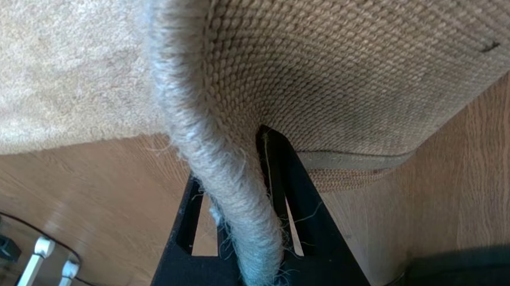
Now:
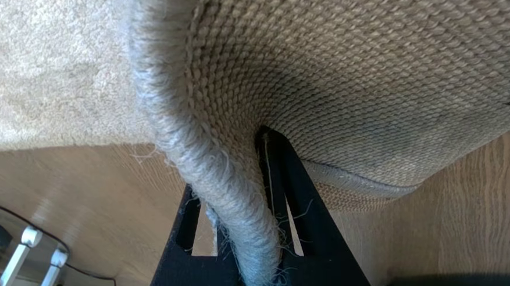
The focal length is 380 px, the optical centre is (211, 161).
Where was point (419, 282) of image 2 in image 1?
[438, 260]
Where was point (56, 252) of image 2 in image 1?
[67, 263]
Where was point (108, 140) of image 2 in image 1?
[138, 131]
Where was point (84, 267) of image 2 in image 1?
[93, 279]
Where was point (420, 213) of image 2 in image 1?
[441, 184]
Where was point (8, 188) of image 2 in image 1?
[25, 195]
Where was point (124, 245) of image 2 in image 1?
[139, 248]
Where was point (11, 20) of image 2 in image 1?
[57, 10]
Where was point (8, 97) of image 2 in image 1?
[41, 93]
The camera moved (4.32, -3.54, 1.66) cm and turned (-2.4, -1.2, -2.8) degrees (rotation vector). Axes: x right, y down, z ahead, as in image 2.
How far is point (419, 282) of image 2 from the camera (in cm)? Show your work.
In image 1: (438, 260)
Lens distortion: small
With the camera's turn undone = (438, 260) rotated by (2.4, 1.2, 2.8) degrees = (442, 255)
Shift in y = 255 - 282 = -27 px
Pixels from centre = 255 - 161 = 94 px
Depth = (focal length * move down - pixels from centre * move ahead) / shift = (380 * (-3.54) - 94 * 1.66) / (-27) = (-1345.2 - 156.04) / (-27) = -1501.24 / (-27) = 55.6 cm
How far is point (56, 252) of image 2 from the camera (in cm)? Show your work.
In image 1: (67, 263)
Lens distortion: small
With the camera's turn undone = (67, 263) rotated by (2.4, 1.2, 2.8) degrees = (73, 239)
Shift in x = 73 - 56 = 17 px
Pixels from centre = 73 - 211 = -138 px
Depth = (focal length * move right - pixels from centre * move ahead) / shift = (380 * 4.32 - (-138) * 1.66) / 17 = (1641.6 - (-229.08)) / 17 = 1870.68 / 17 = 110.0 cm
